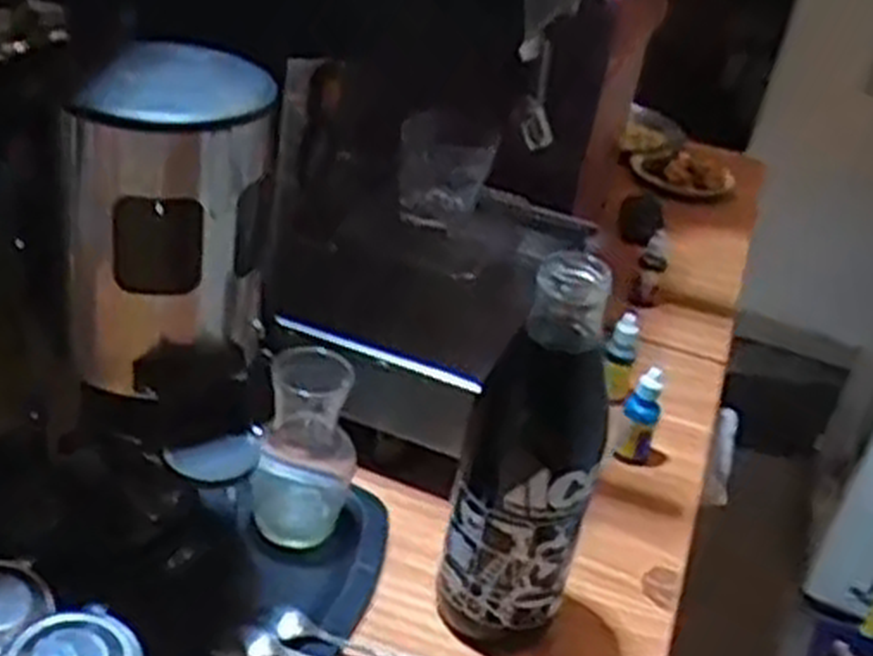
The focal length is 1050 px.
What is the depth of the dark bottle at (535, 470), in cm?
64.5
